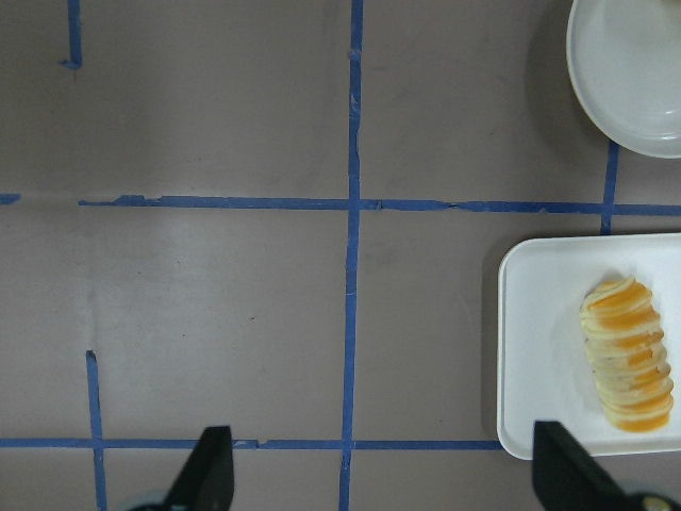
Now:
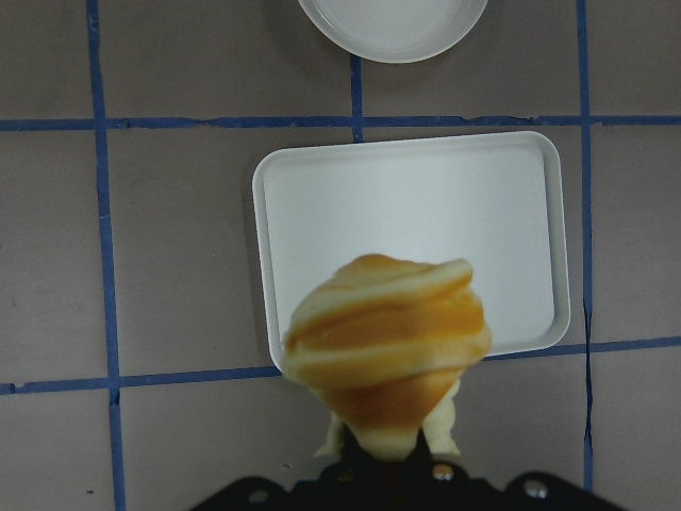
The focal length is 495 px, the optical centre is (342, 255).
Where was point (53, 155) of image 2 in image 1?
[308, 234]
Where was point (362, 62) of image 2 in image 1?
[621, 149]
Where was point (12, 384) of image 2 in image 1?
[256, 441]
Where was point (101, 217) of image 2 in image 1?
[348, 294]
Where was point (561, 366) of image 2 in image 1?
out of view
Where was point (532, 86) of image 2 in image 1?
out of view
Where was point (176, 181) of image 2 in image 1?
[421, 263]
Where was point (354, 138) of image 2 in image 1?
[602, 227]
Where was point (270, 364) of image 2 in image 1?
[492, 439]
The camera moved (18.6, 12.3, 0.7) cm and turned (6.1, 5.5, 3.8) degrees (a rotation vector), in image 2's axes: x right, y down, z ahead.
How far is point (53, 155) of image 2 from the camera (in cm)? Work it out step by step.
Match in image 1: (308, 234)
Lens distortion: small
With the camera's turn undone = (308, 234) rotated by (-6.1, -5.5, -3.8) degrees = (260, 291)
Disparity in x = 260 - 53 = 207 px
Pixels from centre = 260 - 342 = -82 px
Depth = (focal length * move right - pixels from centre * move ahead) / disparity = (495 * 18.6 - (-82) * 0.7) / 207 = (9207 - (-57.4)) / 207 = 9264.4 / 207 = 44.8 cm
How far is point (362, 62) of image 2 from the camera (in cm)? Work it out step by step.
Match in image 1: (621, 149)
Lens distortion: small
With the camera's turn undone = (621, 149) rotated by (-6.1, -5.5, -3.8) degrees = (552, 191)
Disparity in x = 552 - 362 = 190 px
Pixels from centre = 552 - 342 = 210 px
Depth = (focal length * move right - pixels from centre * move ahead) / disparity = (495 * 18.6 - 210 * 0.7) / 190 = (9207 - 147) / 190 = 9060 / 190 = 47.7 cm
